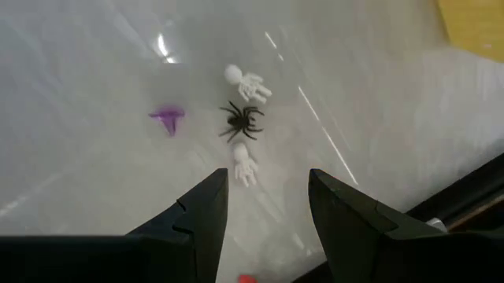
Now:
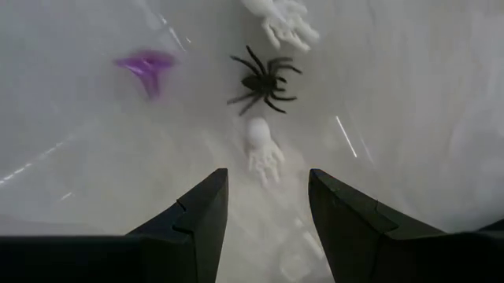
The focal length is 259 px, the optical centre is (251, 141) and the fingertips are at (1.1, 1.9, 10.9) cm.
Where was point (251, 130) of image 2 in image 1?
[235, 151]
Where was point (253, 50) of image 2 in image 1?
[233, 103]
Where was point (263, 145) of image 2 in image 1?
[243, 159]
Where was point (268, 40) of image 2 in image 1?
[241, 97]
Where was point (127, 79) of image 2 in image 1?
[156, 125]
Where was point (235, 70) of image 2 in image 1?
[223, 116]
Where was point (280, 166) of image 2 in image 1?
[256, 174]
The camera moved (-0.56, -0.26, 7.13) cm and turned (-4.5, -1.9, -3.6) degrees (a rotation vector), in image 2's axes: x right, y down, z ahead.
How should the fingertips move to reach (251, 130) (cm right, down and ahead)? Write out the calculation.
Same point in image 1: (235, 151)
Lens distortion: small
Without the rotation = (235, 151) rotated by (4.5, 1.9, 3.6) degrees = (244, 130)
Parallax in x = 244 - 251 = -7 px, too small to triangulate
Depth ≈ 12.9 cm
Right of the camera = (x - centre x) * depth / focal length = (251 - 251) * 12.9 / 259 = 0.0 cm
Down from the camera = (y - centre y) * depth / focal length = (130 - 141) * 12.9 / 259 = -0.5 cm
Offset = (right, down, depth) - fingertips = (0.0, -0.5, 12.9) - (1.1, 1.9, 10.9) = (-1.1, -2.4, 2.0) cm
Would the fingertips close on that exact spot? no
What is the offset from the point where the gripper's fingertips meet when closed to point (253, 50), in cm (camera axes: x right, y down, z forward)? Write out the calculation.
Same point in image 1: (233, 103)
Lens distortion: small
Without the rotation = (233, 103) rotated by (4.5, 1.9, 3.6) degrees = (245, 81)
Parallax in y = 81 - 50 = 31 px
Pixels from centre = 81 - 141 = -60 px
Depth = (focal length * move down - pixels from centre * move ahead) / parallax = (259 * (-0.26) - (-60) * 7.13) / 31 = (-67.34 - (-427.8)) / 31 = 360.46 / 31 = 11.6 cm
Right of the camera = (x - centre x) * depth / focal length = (253 - 251) * 11.6 / 259 = 0.1 cm
Down from the camera = (y - centre y) * depth / focal length = (50 - 141) * 11.6 / 259 = -4.1 cm
Offset = (right, down, depth) - fingertips = (0.1, -4.1, 11.6) - (1.1, 1.9, 10.9) = (-1.0, -6.0, 0.7) cm
Would the fingertips close on that exact spot? no
